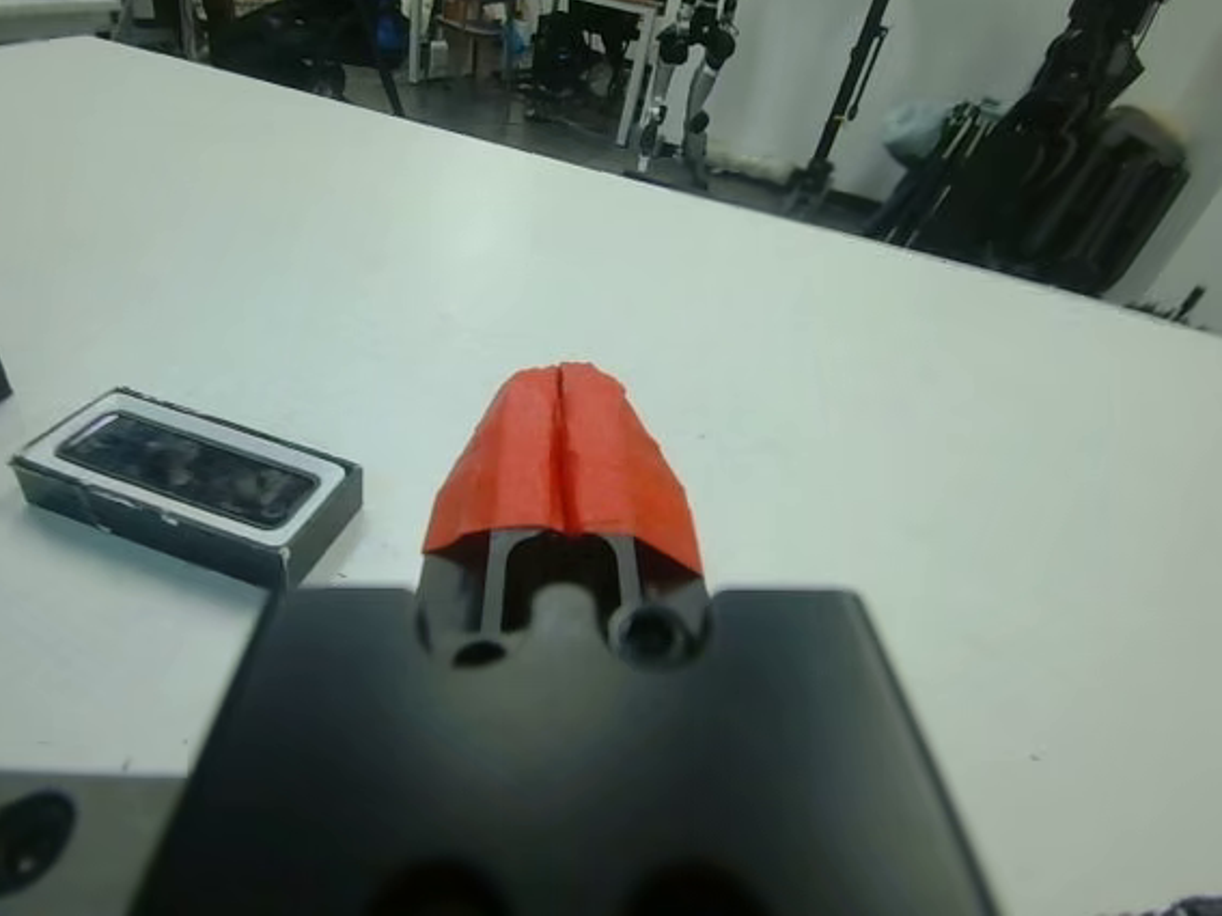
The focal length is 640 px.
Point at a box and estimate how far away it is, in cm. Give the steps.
Position in the image: (238, 501)
Edge pixels: (47, 432), (337, 536)
Span in the image = √((337 − 47)² + (536 − 432)²) = 308 px
Actual span ≈ 10.6 cm
Distance from the camera = focal length × actual span ÷ span in the image = 640 × 10.6 ÷ 308 = 22.0 cm
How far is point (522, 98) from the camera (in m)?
3.630
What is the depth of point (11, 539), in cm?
21.0
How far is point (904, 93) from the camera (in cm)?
279.7
